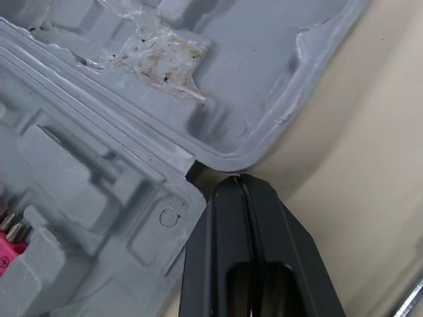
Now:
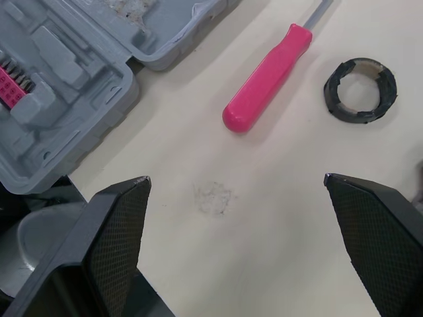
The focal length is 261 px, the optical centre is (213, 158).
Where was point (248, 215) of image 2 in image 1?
out of view
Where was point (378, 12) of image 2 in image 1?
out of view
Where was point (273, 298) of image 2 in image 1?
out of view
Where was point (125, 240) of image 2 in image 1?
on the gripper
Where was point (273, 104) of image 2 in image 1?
out of view
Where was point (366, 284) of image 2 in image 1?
on the gripper
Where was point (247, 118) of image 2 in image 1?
out of view
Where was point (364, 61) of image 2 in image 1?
out of view
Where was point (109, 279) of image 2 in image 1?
on the gripper
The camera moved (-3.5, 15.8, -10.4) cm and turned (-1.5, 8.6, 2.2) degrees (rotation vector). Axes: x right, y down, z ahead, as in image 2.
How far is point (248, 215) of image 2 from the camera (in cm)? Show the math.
Match in image 1: out of view, so can't triangulate
Depth ~ 17.0 cm
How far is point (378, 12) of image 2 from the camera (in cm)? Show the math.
Match in image 1: out of view, so can't triangulate
Depth ~ 18.7 cm
